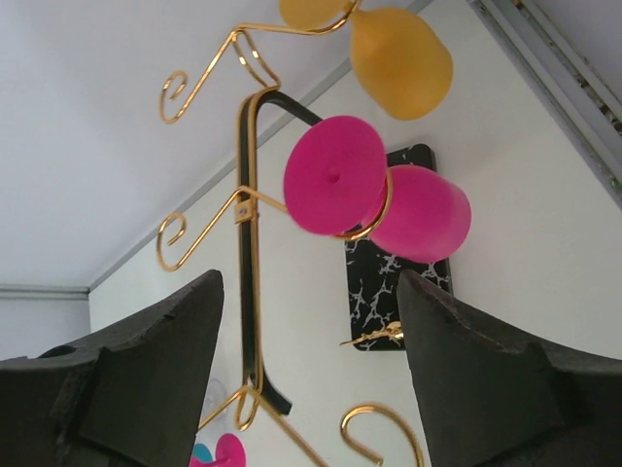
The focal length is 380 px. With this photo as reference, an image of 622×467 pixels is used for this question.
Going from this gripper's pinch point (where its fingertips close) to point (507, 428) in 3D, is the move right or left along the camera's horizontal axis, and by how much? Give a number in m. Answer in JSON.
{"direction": "right", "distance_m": 0.036}

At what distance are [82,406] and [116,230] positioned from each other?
92.2cm

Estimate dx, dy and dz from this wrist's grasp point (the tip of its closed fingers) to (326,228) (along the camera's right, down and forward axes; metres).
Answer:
(0.009, -0.020, 0.078)

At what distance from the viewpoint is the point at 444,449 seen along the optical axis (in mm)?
97

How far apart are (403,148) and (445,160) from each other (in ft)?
0.211

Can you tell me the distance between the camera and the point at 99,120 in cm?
59.0

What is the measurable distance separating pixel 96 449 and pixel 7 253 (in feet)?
3.213

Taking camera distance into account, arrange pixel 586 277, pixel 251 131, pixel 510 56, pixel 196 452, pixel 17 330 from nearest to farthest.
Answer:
pixel 251 131
pixel 586 277
pixel 510 56
pixel 196 452
pixel 17 330

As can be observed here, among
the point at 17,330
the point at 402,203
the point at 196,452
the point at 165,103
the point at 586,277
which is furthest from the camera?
the point at 17,330

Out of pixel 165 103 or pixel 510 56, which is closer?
pixel 510 56

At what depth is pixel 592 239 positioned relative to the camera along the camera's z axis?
0.391 m

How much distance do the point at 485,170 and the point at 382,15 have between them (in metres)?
0.246

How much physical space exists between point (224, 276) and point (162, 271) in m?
0.214

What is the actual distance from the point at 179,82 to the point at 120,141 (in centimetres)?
16.1

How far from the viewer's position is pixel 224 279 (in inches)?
28.25

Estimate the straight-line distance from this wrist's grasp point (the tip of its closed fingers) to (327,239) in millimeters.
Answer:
443

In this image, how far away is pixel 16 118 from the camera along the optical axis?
54.0 cm

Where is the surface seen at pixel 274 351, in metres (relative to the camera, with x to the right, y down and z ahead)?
(-0.065, 0.193, 0.618)

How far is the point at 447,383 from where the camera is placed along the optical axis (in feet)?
0.310

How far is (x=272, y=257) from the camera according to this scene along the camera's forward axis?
2.144ft

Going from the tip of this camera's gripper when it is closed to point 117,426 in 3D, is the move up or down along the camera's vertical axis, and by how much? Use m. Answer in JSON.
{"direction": "down", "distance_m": 0.018}

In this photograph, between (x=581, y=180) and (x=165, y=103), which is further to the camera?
(x=165, y=103)

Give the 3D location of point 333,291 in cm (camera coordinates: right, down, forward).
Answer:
(2.9, 8.6, 56.9)

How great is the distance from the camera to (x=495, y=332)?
87 millimetres

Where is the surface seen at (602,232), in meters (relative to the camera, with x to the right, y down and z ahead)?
(0.297, -0.001, 0.387)

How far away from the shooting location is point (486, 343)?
0.079 metres

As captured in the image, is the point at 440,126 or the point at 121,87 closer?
the point at 440,126
